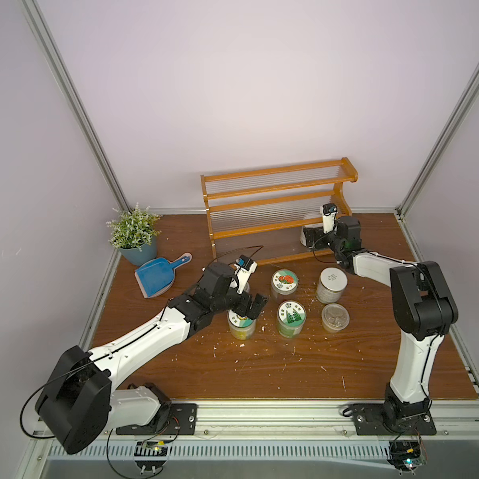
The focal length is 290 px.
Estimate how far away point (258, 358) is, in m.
0.853
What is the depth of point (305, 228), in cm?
93.9
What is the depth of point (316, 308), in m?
0.950
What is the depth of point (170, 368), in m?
0.844
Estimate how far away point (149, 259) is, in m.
1.048
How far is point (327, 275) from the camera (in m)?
0.917
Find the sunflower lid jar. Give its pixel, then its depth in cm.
(240, 328), 82.4 cm
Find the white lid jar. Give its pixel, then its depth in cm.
(330, 288), 89.2 cm
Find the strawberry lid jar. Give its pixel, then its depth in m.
(284, 281), 0.916 m
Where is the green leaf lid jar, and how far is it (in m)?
(291, 315), 0.846 m
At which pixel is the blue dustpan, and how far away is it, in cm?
(154, 276), 102.8 cm
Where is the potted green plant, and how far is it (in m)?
(135, 232), 0.972 m
